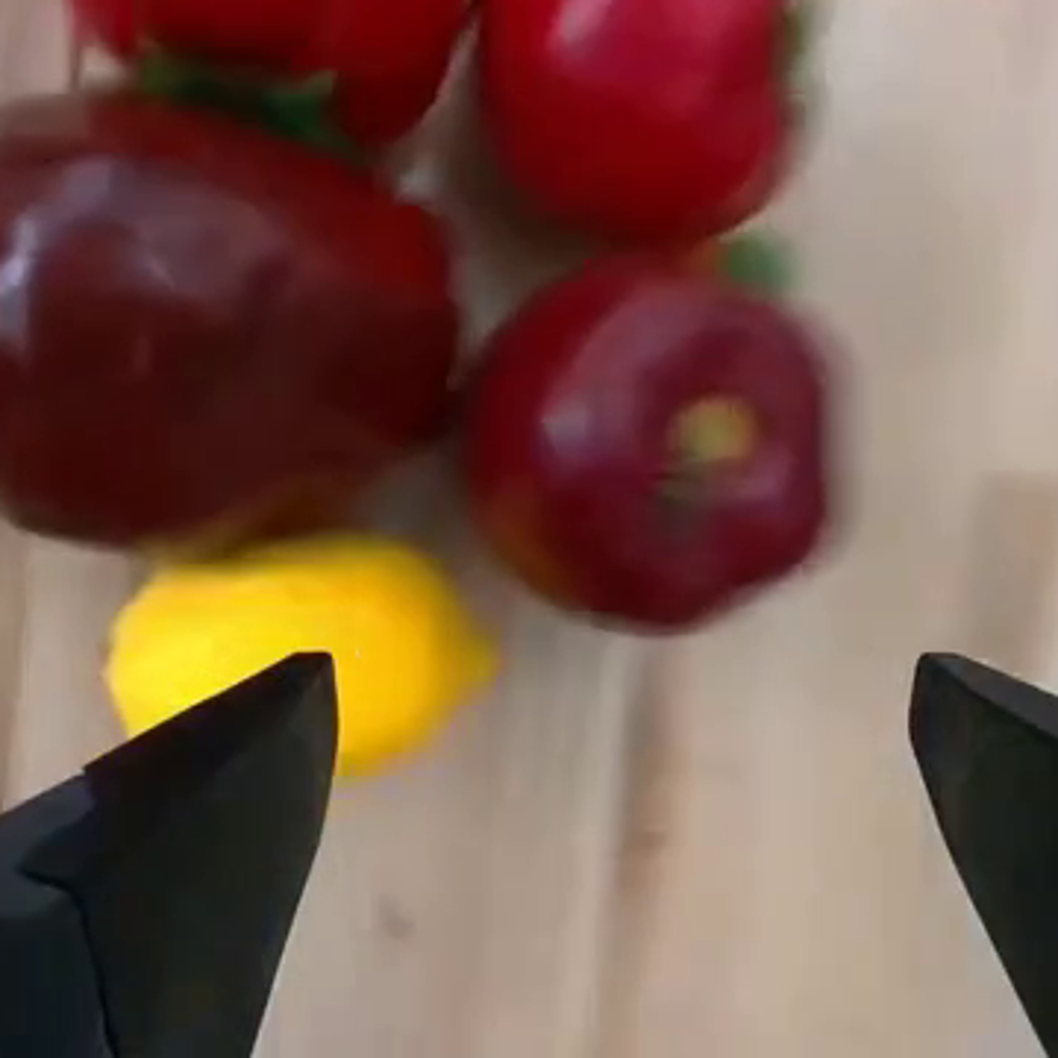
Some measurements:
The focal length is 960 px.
Input: Could you tell me whether the smaller red apple near (650,442) would fit into a gap 100 millimetres wide?
Output: yes
Input: Between the dark red apple near (177,310) and the yellow lemon near (245,609), how far is it? Spell it out.
Output: fifty millimetres
